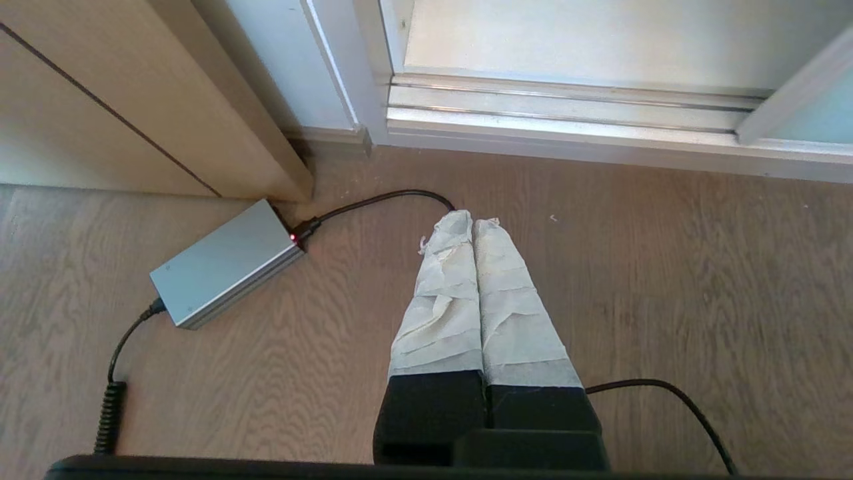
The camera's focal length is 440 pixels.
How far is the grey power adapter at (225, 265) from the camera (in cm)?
64.8
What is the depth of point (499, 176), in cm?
75.0
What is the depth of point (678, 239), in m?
0.70
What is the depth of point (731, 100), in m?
0.69
